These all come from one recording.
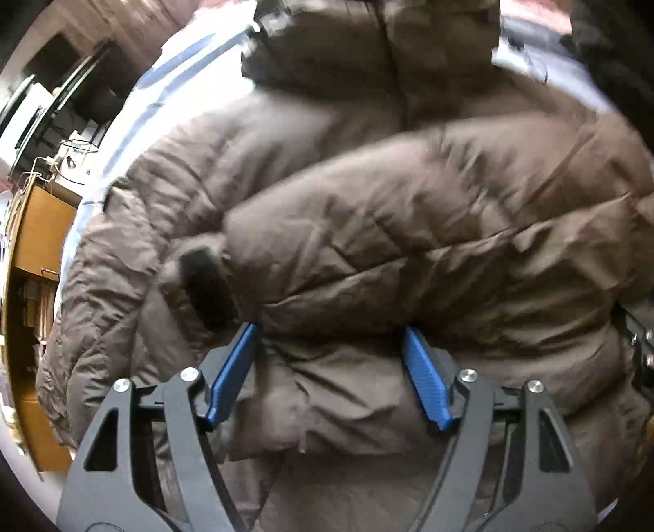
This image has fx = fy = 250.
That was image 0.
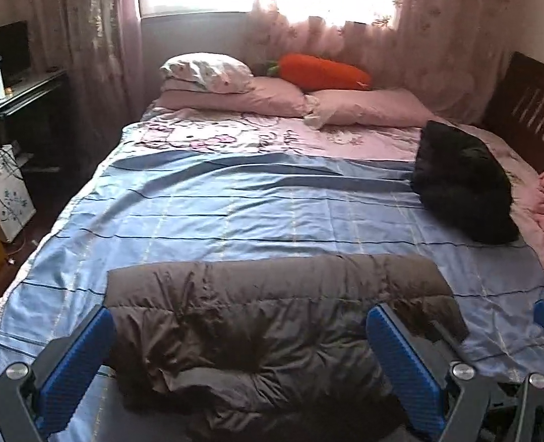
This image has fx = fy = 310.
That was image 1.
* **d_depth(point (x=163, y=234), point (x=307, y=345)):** 29.9cm
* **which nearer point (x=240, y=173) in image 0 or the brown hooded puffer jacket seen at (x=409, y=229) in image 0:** the brown hooded puffer jacket seen at (x=409, y=229) in image 0
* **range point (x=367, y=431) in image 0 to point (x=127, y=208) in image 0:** 24.1cm
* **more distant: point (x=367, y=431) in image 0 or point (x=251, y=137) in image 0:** point (x=251, y=137) in image 0
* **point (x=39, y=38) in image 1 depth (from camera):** 127.1cm
